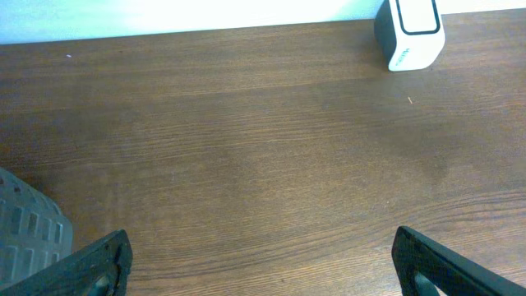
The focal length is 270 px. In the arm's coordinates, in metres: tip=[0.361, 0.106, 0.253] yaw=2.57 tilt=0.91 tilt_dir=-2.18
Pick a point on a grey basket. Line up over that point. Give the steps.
Grey basket: pixel (35, 226)
Spot straight below the gripper: (252, 269)
Offset right in the picture ≈ -0.214 m
Offset up in the picture ≈ 0.033 m
Picture right, in the arm's axes = (cos(yaw), sin(yaw)) = (cos(2.57), sin(2.57)) = (-0.841, 0.541)
Picture up, in the arm's axes = (-sin(yaw), cos(yaw)) = (-0.541, -0.841)
Move = offset right × picture right + offset up × picture up = -0.214 × (-0.841, 0.541) + 0.033 × (-0.541, -0.841) = (0.162, -0.144) m
Goal = tip + move = (0.361, 0.106) + (0.162, -0.144) = (0.523, -0.038) m
Distance to move = √(0.162² + (-0.144)²) = 0.217 m
Lined up already (within 0.02 m)? 0.217 ≥ 0.02, so no
